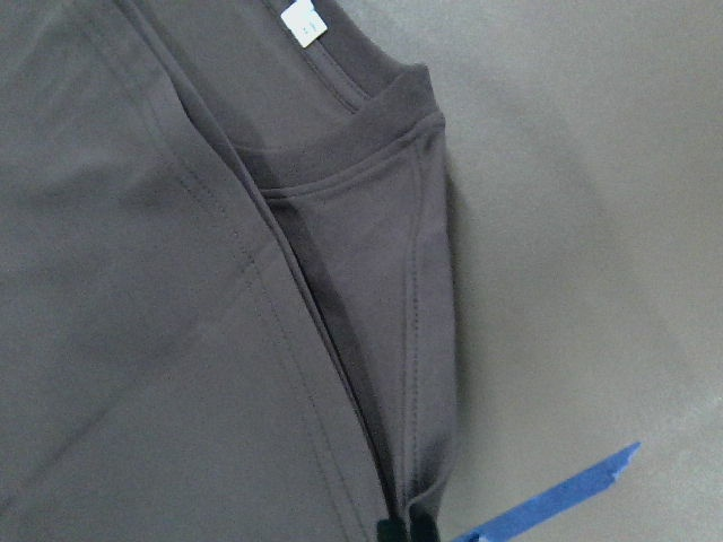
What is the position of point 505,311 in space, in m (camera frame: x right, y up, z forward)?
(0.055, -0.016, 0.203)

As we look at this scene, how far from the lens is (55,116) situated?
0.804ft

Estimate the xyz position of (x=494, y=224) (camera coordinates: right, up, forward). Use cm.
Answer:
(5.1, 1.8, 20.3)

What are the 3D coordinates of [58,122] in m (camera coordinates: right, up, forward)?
(-0.143, 0.069, 0.245)

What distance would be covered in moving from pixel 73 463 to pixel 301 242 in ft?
0.494

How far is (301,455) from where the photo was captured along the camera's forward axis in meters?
0.216

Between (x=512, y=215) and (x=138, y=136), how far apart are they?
0.166 meters

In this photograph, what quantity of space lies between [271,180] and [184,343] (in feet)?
0.272

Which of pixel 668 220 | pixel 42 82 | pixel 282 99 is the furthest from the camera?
pixel 42 82

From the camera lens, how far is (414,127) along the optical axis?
0.206m

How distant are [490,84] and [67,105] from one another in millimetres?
192

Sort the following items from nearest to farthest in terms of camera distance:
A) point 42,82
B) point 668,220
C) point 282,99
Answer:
1. point 668,220
2. point 282,99
3. point 42,82

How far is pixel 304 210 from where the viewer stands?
0.219 m

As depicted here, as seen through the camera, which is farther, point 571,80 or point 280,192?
point 280,192

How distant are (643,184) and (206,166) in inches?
6.91

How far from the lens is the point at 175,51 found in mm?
226

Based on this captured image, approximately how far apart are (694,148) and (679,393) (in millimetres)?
90

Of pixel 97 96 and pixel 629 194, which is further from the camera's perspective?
pixel 97 96

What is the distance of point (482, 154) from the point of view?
8.00 inches

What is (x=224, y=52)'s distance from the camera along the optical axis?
0.729 feet

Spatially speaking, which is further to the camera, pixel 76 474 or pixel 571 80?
pixel 76 474

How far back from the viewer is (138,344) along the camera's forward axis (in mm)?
238

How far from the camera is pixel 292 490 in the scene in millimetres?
216
